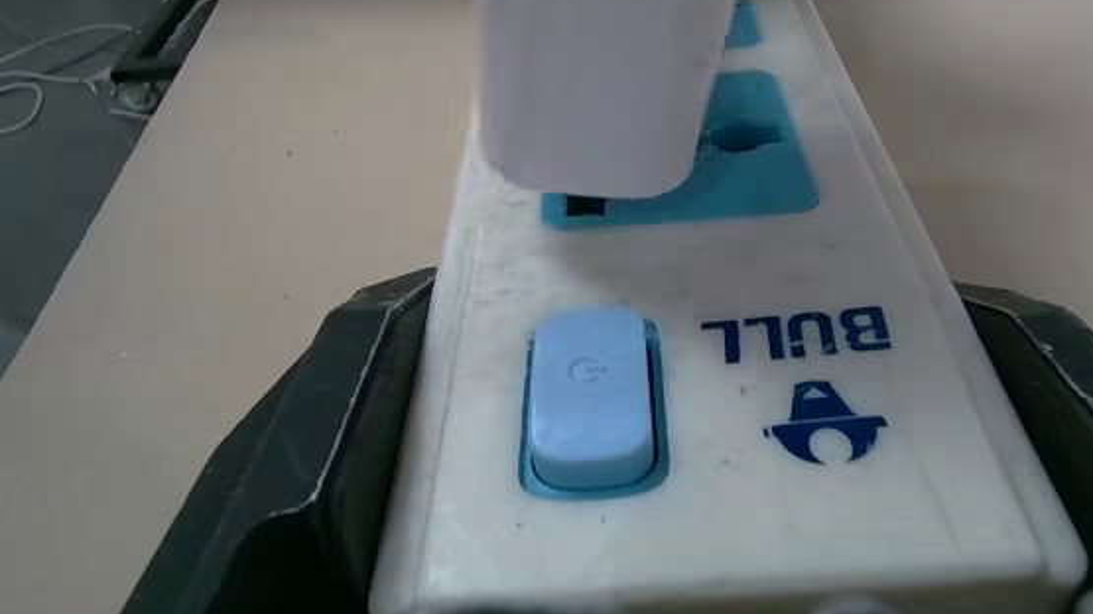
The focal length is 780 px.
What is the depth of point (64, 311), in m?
0.149
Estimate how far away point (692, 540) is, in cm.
6.0
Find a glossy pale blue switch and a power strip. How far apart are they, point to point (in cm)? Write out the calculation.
Glossy pale blue switch: at (587, 392), depth ~ 6.8 cm
Power strip: at (828, 404), depth ~ 6.8 cm
Difference across the image ~ 2.1 cm
Depth difference = 6.8 - 6.8 = 0.0 cm
Total distance = sqrt(difference across the image**2 + depth difference**2) = sqrt(2.1**2 + 0.0**2) = 2.1 cm
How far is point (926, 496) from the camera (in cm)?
6.1
